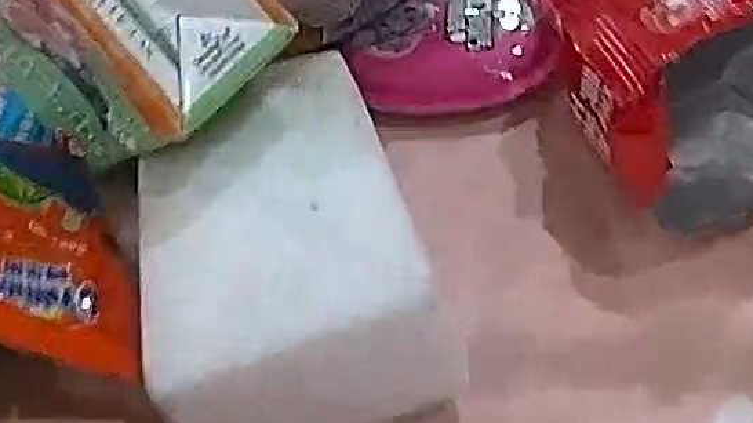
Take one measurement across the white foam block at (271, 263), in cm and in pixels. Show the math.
True size ≈ 4.8 cm
Edge pixels: (140, 306), (413, 217)
Apparent size = √((413 - 140)² + (306 - 217)²) = 287 px
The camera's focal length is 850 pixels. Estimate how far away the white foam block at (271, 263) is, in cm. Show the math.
Depth = focal length · true size / apparent size = 850 · 4.8 / 287 = 14.2 cm
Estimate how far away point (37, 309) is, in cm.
14.9
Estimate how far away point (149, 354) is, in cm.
13.5
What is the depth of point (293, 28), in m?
0.158
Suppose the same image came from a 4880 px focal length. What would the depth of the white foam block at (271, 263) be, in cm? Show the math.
Depth = focal length · true size / apparent size = 4880 · 4.8 / 287 = 81.6 cm
